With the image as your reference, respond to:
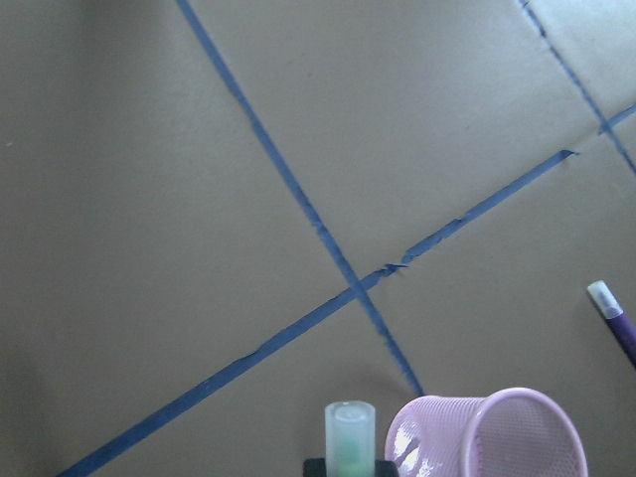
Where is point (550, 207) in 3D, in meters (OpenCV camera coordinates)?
(0.239, -0.035, 0.476)

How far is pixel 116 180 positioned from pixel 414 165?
257 millimetres

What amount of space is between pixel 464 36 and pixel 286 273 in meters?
0.351

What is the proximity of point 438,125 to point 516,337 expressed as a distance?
214 millimetres

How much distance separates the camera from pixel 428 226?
416 millimetres

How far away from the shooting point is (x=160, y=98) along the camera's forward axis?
14.41 inches

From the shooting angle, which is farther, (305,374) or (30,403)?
(305,374)

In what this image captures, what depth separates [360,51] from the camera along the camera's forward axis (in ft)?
1.489

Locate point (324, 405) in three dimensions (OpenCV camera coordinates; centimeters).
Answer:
(0.4, 11.9, 33.4)

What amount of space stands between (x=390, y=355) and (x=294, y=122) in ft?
0.693

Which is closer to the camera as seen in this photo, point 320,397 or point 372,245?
point 320,397

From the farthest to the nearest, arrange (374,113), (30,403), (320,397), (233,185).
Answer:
(374,113), (233,185), (320,397), (30,403)

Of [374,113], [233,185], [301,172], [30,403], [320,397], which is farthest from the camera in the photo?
[374,113]

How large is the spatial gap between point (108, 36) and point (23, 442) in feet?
0.979

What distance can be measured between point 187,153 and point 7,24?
0.162 meters

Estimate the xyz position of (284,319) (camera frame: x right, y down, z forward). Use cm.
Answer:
(-2.5, 5.8, 34.5)

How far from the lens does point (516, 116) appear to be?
502mm

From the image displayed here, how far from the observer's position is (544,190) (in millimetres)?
481

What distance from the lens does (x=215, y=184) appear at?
35.9 cm

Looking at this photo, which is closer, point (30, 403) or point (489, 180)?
point (30, 403)

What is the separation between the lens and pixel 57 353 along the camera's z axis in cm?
28.9

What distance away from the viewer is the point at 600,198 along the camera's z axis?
50.7cm

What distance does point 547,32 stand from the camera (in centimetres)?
56.8
